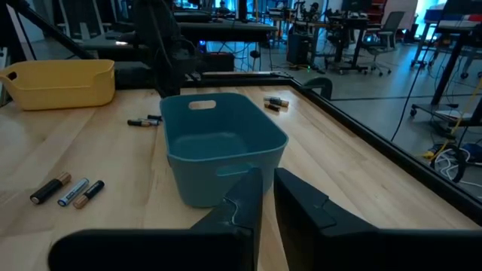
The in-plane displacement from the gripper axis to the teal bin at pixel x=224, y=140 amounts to 4.4 centimeters left and 10.2 centimeters down.
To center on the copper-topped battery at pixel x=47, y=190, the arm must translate left.
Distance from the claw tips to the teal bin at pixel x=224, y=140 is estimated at 32.6 centimeters.
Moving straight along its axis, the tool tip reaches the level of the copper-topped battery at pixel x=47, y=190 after 15.8 centimeters.
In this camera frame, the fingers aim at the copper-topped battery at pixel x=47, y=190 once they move down.
